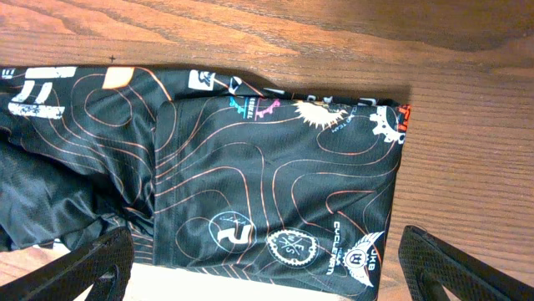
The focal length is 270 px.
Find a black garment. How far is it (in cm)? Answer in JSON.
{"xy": [242, 171], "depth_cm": 21.5}
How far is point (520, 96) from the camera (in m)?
0.192
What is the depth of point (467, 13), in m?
0.187
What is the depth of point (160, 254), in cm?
24.1
